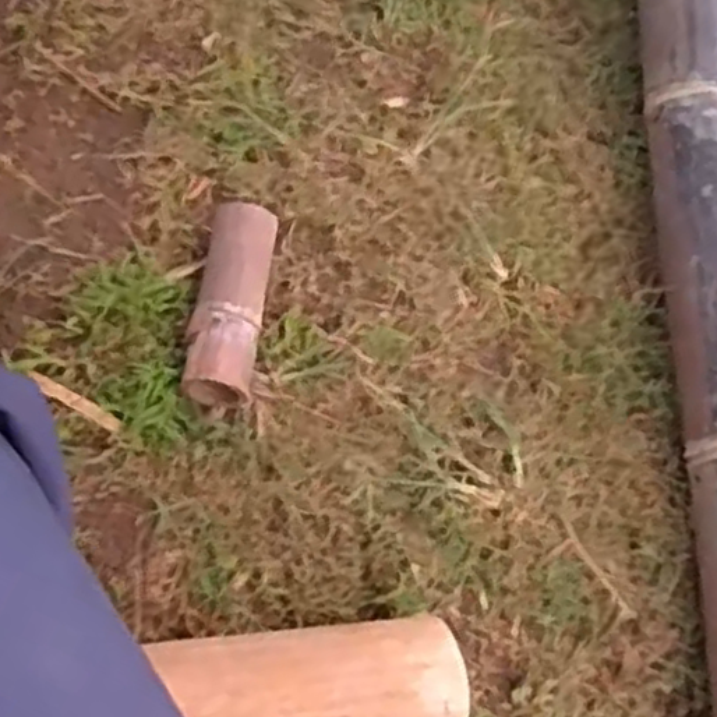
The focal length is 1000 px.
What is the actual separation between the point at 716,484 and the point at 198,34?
58.1 centimetres

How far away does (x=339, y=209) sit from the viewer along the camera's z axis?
86.7cm

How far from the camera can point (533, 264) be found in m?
0.90

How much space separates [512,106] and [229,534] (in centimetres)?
46.8

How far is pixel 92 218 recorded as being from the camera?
2.726 feet

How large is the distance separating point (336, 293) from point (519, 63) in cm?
30.7

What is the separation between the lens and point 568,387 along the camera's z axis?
85.5cm

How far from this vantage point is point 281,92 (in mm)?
890

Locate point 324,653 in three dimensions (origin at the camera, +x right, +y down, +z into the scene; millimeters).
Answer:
(-24, 192, 665)

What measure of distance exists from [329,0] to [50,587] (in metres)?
0.75

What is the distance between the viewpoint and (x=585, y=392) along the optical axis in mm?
854

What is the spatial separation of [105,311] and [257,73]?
0.27m

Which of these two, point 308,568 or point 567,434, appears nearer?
point 308,568

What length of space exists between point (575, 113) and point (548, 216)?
4.64 inches

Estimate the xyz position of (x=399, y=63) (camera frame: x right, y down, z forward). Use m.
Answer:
(0.037, -0.274, 0.922)

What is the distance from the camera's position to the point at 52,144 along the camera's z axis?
0.84 metres

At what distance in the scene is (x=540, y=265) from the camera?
89.7 centimetres

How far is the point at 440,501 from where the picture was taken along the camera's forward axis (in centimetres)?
78.6

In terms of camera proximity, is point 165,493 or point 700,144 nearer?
point 165,493

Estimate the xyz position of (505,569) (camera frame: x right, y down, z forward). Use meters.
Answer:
(0.110, 0.160, 0.792)
